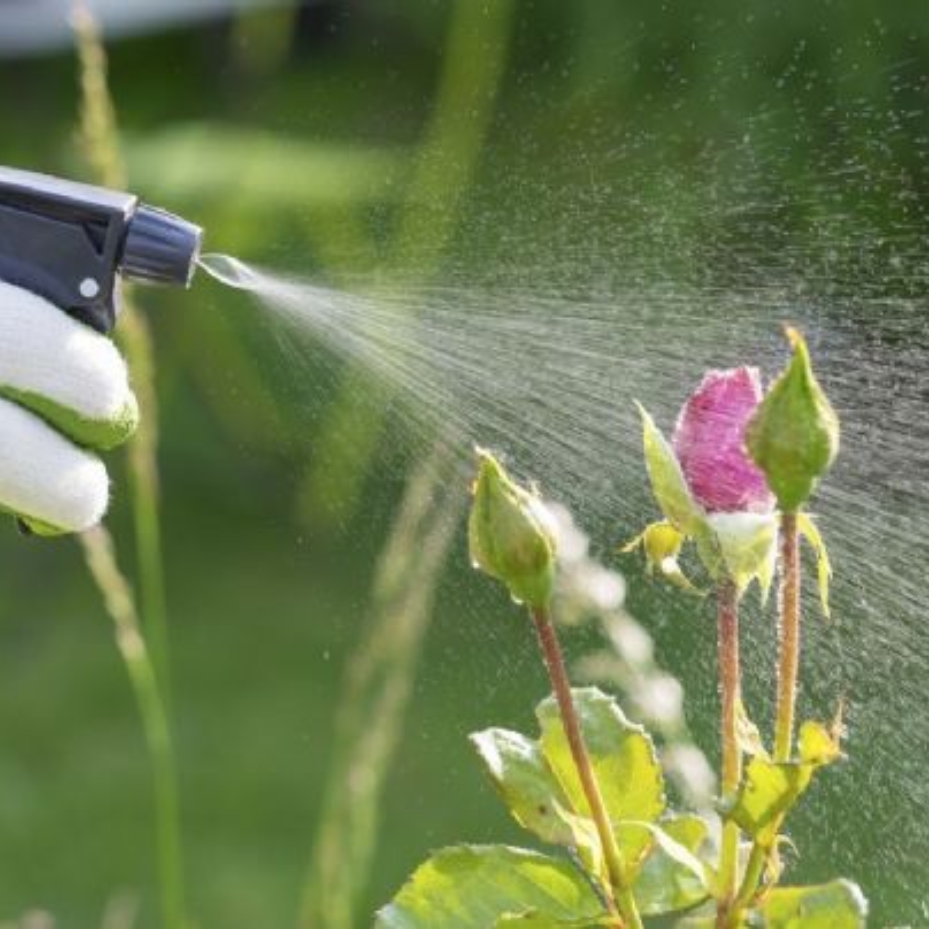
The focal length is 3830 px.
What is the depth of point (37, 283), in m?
0.978
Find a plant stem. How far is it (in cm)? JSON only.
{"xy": [730, 736], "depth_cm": 88.2}
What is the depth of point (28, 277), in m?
0.979
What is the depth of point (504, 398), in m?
1.146
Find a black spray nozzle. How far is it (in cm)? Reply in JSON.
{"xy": [3, 224], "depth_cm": 97.8}
